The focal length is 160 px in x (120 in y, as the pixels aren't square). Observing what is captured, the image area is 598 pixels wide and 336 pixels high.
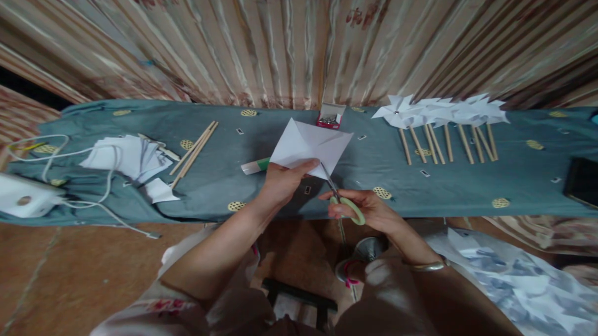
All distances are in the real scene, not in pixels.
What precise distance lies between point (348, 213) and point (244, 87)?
0.798 meters

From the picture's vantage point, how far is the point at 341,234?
2.196 feet

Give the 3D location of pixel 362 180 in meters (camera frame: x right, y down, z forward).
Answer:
(0.137, 0.037, 0.340)

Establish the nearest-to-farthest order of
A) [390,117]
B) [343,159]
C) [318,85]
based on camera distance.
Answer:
[343,159]
[390,117]
[318,85]

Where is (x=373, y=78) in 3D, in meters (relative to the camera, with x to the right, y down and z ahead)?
(0.290, -0.455, 0.641)

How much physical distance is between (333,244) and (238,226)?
0.604 meters

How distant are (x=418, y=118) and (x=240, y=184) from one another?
0.477 meters

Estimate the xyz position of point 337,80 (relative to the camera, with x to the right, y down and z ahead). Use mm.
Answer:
(145, -440, 627)

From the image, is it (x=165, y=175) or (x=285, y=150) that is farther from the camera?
(x=165, y=175)

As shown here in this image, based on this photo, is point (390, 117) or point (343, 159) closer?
point (343, 159)

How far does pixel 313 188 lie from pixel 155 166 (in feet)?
1.098

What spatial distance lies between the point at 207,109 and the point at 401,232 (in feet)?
1.765

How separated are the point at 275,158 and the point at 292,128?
6.7cm

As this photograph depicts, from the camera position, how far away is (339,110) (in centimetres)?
38.2

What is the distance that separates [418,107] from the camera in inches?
16.13

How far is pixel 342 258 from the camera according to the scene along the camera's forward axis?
0.633m

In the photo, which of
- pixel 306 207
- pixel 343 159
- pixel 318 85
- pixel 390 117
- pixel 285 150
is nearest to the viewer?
pixel 285 150

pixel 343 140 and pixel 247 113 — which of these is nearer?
pixel 343 140

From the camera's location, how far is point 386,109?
16.59 inches

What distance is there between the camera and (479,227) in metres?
0.756

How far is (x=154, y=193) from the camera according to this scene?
1.007 feet

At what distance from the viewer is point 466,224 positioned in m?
0.762

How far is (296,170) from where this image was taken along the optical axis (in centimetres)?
22.2
